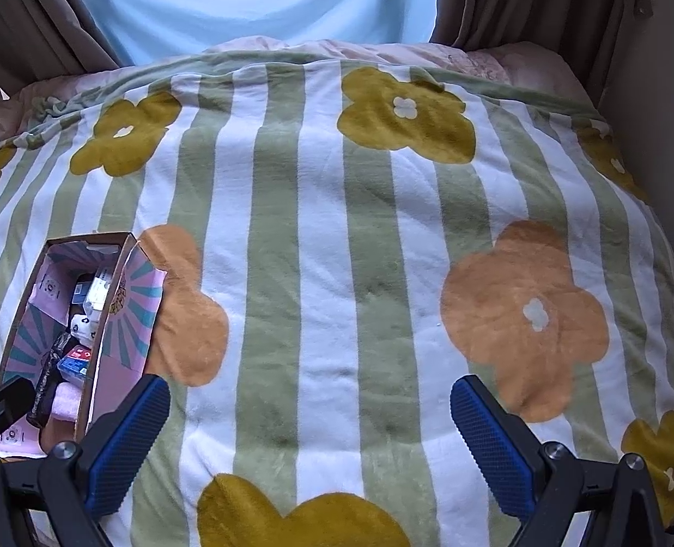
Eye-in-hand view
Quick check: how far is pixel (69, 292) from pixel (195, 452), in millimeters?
321 millimeters
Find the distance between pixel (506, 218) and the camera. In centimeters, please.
44.4 centimeters
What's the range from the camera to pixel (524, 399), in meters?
0.348 meters
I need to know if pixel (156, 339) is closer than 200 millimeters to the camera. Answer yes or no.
no
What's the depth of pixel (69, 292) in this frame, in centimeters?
39.3 centimeters
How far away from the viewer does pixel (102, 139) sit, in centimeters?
53.8 centimeters
